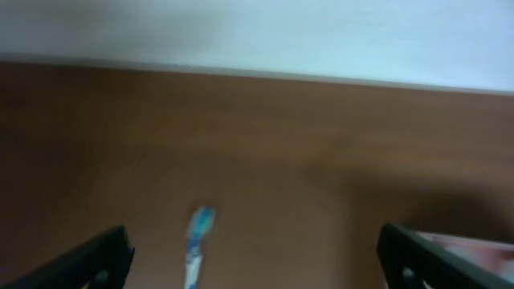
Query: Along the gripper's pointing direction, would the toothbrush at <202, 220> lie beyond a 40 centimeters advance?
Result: no
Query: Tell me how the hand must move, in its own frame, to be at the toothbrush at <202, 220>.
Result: left: 8.2 centimeters, then down: 20.3 centimeters, then forward: 23.2 centimeters
